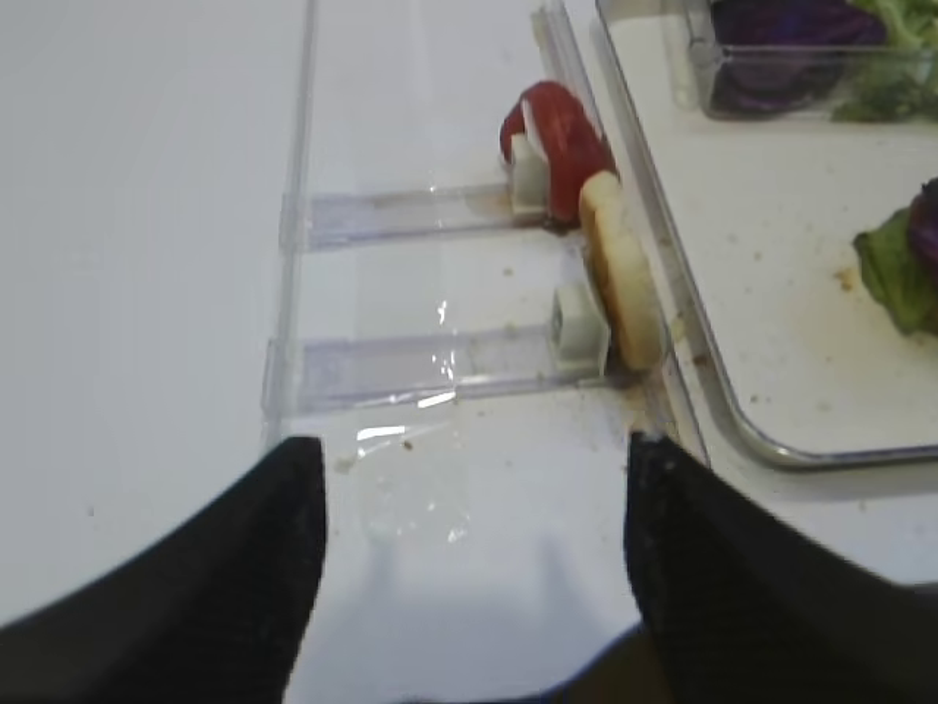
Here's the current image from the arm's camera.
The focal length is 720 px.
What's the straight-line gap from fingertip to the dark purple cabbage leaf located at (770, 81), in cm?
The distance from the fingertips to the dark purple cabbage leaf located at (770, 81) is 38.6cm.

